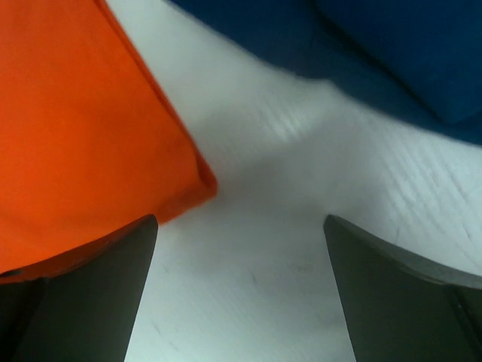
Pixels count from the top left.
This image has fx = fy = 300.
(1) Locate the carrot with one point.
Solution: Not visible.
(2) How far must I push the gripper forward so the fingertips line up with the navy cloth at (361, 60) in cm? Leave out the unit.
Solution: 3.1
